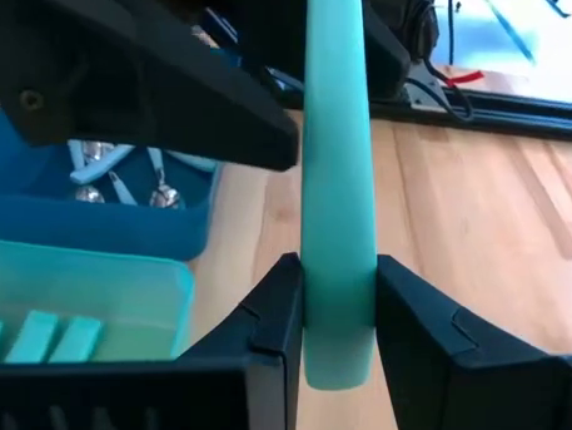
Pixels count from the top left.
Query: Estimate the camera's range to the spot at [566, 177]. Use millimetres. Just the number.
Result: 457
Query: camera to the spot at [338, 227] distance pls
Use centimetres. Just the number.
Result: 9.0
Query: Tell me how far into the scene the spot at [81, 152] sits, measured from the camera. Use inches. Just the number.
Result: 15.3
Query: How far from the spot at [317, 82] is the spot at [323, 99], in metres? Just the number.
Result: 0.005
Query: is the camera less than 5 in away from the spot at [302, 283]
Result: yes
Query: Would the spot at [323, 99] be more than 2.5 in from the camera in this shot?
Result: yes
